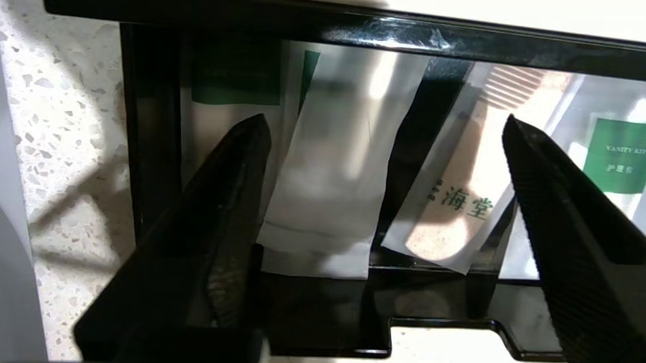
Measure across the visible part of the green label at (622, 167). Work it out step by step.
Actual size ≈ 2.8 cm
Endpoints: (616, 193), (633, 122)
Size in pixels = √((633 − 616)² + (193 − 122)²) = 73 px
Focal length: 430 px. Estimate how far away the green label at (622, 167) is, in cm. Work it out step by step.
Depth = focal length × actual size ÷ size in pixels = 430 × 2.8 ÷ 73 = 16.5 cm
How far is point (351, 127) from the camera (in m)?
0.15
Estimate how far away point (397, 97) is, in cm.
14.4
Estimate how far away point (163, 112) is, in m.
0.13
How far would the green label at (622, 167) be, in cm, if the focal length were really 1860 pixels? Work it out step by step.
Depth = focal length × actual size ÷ size in pixels = 1860 × 2.8 ÷ 73 = 71.3 cm
